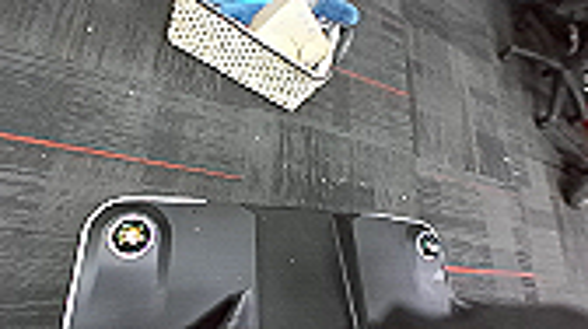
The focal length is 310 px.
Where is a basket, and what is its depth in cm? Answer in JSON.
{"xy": [208, 33], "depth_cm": 73.3}
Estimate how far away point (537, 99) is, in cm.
172.8
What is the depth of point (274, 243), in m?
0.546
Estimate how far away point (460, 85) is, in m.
1.390
